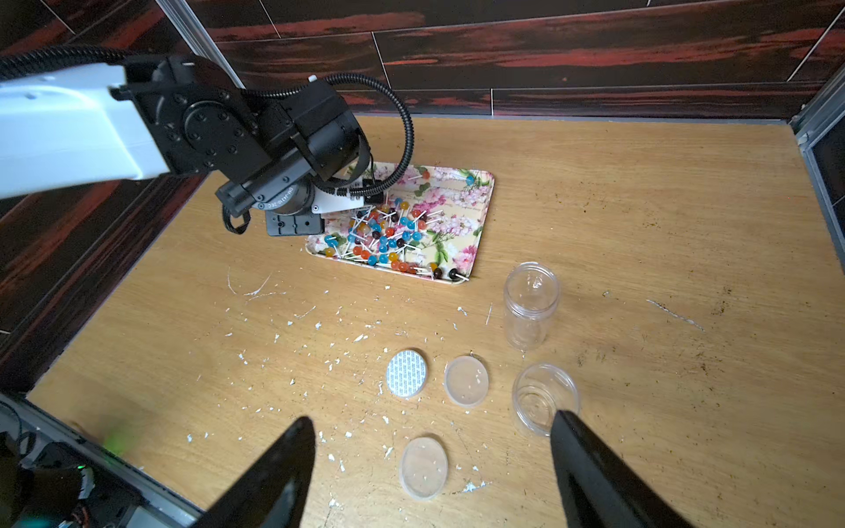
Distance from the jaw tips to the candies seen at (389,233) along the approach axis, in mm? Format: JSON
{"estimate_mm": 403}

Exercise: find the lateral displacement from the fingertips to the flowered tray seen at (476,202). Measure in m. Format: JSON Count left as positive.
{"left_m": -0.078}

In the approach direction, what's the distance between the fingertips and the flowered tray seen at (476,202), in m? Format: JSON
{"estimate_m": 0.426}

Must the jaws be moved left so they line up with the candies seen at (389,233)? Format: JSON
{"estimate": true}

